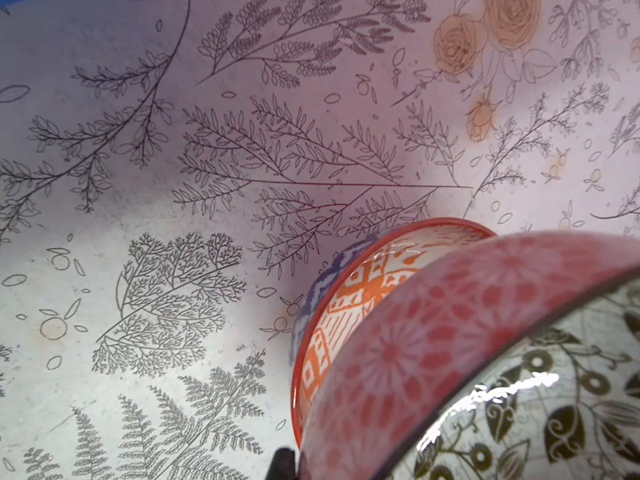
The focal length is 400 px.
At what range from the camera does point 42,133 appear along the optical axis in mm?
144

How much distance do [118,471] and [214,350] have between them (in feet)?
0.217

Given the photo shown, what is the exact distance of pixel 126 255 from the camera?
163mm

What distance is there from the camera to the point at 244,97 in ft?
0.555

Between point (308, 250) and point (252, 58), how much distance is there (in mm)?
84

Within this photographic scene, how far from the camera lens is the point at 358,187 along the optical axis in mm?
199

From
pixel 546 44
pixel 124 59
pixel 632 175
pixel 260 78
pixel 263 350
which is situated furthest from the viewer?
pixel 632 175

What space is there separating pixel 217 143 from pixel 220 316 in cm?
7.3

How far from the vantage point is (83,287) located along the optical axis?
0.159m

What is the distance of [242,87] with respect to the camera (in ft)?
0.551

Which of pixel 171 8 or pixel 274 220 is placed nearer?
pixel 171 8

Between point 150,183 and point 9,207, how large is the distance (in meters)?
0.049

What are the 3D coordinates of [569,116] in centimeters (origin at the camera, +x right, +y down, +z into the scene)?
(15.1, -7.0, 24.7)

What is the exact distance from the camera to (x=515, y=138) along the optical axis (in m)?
0.233

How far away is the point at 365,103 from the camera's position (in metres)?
0.192

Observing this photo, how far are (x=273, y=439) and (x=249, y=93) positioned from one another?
0.161 m

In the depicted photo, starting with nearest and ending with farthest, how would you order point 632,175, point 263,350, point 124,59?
point 124,59
point 263,350
point 632,175

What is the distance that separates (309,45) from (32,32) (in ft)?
0.338

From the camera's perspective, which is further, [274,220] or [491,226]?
[491,226]

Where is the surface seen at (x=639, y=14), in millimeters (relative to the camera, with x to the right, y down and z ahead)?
(197, -130, 252)

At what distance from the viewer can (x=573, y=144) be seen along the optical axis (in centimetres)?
25.3

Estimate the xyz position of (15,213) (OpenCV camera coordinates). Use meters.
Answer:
(-0.112, -0.009, 0.145)
